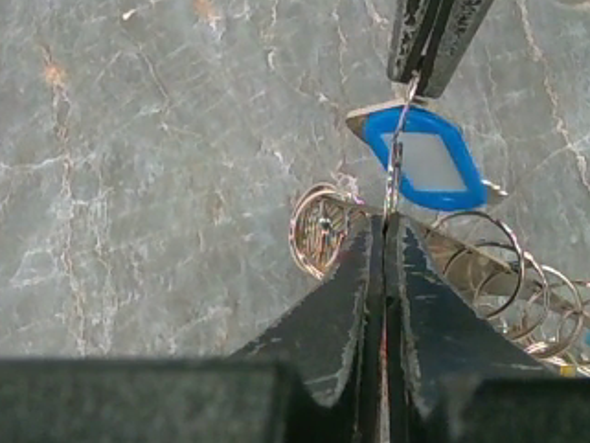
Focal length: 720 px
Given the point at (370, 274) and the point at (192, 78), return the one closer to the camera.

The point at (370, 274)

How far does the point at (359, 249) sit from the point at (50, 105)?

35.5cm

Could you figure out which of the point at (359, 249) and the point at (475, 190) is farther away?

The point at (475, 190)

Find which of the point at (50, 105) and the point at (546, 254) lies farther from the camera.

The point at (50, 105)

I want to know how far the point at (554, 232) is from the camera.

30.8cm

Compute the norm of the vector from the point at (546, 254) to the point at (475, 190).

15.2cm

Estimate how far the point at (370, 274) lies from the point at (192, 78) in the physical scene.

31.8cm

